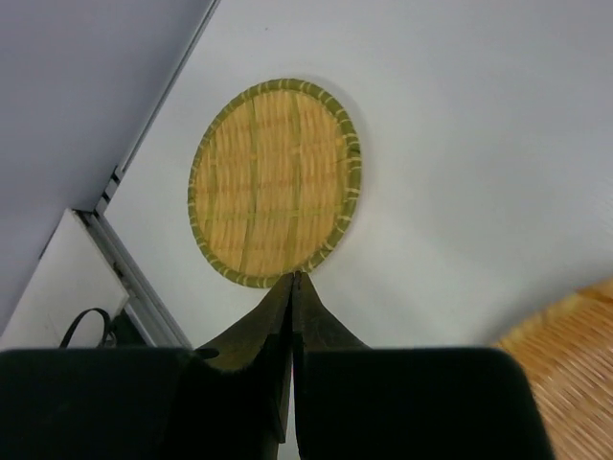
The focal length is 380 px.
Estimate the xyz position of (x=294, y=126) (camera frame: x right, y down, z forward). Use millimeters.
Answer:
(-12, -90, 322)

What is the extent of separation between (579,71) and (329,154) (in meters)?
0.170

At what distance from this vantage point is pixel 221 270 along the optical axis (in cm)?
33.7

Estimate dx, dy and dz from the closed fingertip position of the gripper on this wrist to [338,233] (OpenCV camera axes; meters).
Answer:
(0.028, -0.019, 0.135)

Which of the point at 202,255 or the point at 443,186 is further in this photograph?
the point at 202,255

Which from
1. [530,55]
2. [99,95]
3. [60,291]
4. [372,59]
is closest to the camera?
[530,55]

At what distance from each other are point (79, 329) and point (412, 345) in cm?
40.9

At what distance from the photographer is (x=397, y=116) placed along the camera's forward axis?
287 mm

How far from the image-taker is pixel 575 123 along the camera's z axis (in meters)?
0.229

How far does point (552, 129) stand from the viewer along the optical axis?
0.235m

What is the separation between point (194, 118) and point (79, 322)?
0.290 meters

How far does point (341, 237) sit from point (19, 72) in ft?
1.264

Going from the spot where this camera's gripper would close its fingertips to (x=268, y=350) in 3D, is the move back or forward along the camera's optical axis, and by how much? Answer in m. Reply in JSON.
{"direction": "back", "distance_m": 0.073}

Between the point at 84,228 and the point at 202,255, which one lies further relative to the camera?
the point at 84,228

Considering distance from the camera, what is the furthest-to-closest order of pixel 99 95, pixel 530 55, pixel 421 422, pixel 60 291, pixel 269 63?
1. pixel 60 291
2. pixel 99 95
3. pixel 269 63
4. pixel 530 55
5. pixel 421 422

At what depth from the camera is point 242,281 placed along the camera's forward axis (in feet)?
1.069

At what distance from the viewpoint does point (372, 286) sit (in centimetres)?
28.3

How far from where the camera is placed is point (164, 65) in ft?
1.599

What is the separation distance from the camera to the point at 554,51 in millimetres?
239

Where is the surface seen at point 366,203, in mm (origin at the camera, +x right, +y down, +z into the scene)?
(45, -22, 293)

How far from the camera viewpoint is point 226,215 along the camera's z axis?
35.0 centimetres

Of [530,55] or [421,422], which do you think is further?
[530,55]

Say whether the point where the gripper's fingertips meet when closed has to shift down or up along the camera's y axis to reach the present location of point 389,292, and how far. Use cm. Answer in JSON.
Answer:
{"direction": "down", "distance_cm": 2.4}

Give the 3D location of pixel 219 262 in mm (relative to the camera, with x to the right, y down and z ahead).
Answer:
(-79, 26, 339)

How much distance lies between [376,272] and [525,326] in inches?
4.10

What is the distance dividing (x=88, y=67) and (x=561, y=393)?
53.4 centimetres

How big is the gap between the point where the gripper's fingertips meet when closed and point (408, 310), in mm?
145
